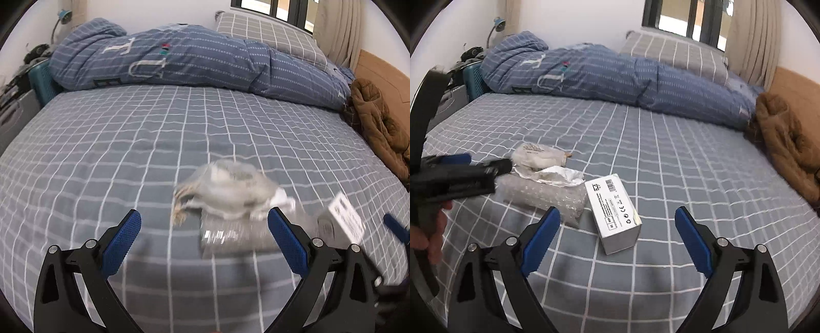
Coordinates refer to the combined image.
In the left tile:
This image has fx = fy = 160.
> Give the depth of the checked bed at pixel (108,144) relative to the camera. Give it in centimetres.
28.2 centimetres
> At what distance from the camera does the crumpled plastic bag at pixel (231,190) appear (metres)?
0.149 metres
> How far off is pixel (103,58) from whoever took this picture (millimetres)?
441 millimetres
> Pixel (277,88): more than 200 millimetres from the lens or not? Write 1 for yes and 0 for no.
1
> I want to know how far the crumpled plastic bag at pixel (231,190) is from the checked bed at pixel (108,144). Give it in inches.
10.6 inches
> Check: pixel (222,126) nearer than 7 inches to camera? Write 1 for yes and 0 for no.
0
